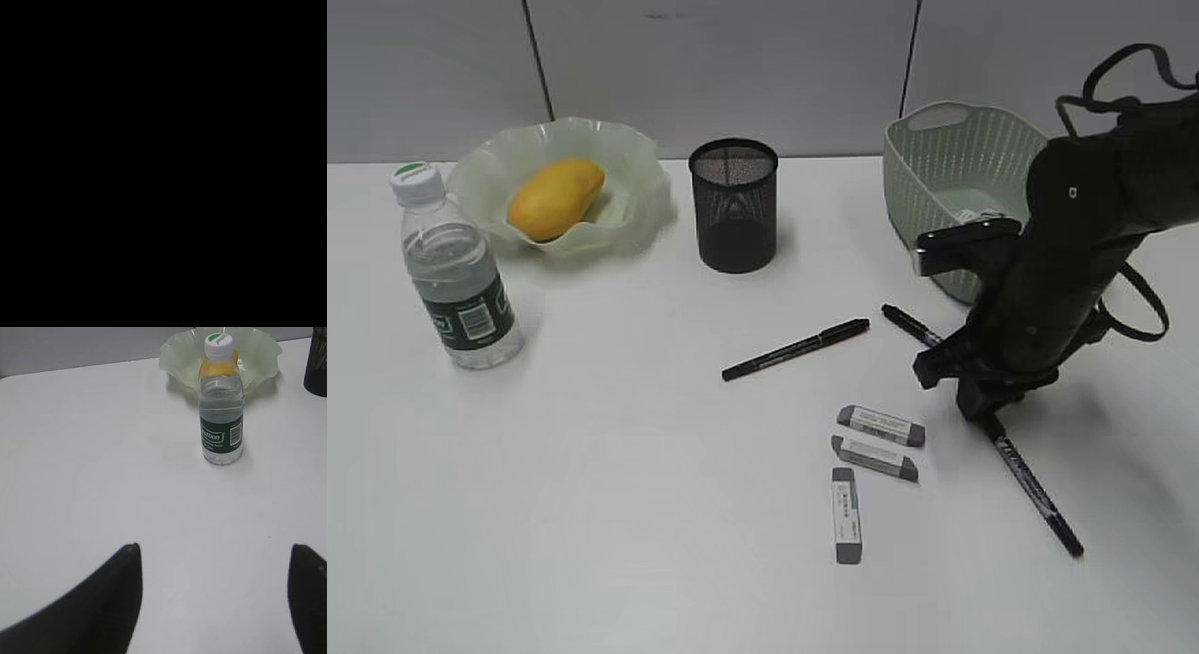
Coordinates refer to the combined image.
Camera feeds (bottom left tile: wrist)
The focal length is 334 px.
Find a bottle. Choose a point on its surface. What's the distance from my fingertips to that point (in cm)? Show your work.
Where the fingertips would meet: pixel (212, 567), depth ≈ 12.0 cm
Bottle: pixel (220, 409), depth ≈ 40.7 cm
Ahead = object depth − fingertip depth = 40.7 − 12.0 = 28.7 cm
Right of the fingertips ≈ 1.5 cm
Down from the fingertips ≈ -11.7 cm
Total distance = √(ahead² + right² + down²) = √(28.7² + 1.5² + (-11.7)²) = 31.0 cm
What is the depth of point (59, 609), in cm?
7.7
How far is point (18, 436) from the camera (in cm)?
54.0
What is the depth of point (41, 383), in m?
0.638
